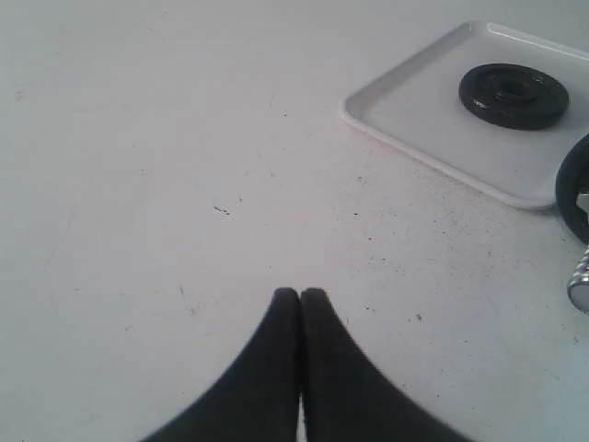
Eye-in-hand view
Which lies at the greater depth: the surface at (140,249) or the surface at (237,143)?
Answer: That would be the surface at (237,143).
Is the surface at (118,158) set back farther from the camera than the surface at (92,17)?
Answer: nope
Camera-to-surface at (406,372) range?
Answer: 22.0cm.
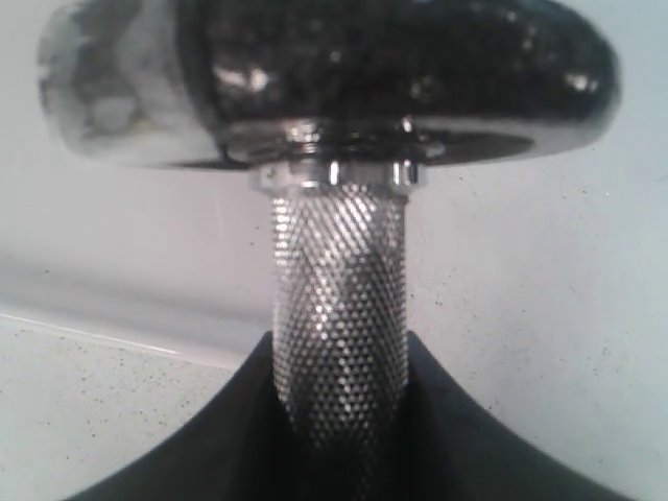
Which lies at the greater depth: the surface at (301,335) or the surface at (600,325)?
Answer: That would be the surface at (600,325).
Is the surface at (257,316) set back farther from the camera than the surface at (296,454)?
Answer: yep
Camera-to-surface at (515,281) range?
Answer: 21.3cm.
